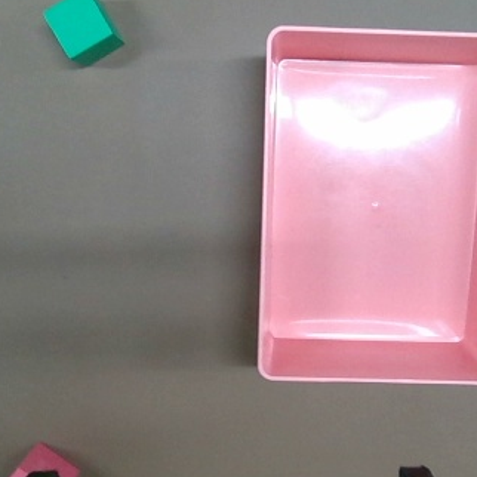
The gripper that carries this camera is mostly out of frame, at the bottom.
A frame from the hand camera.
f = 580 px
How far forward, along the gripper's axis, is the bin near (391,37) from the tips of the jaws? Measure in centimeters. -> around 36.5 cm
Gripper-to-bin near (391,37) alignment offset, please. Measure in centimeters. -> right by 12.3 cm; up by 22.1 cm
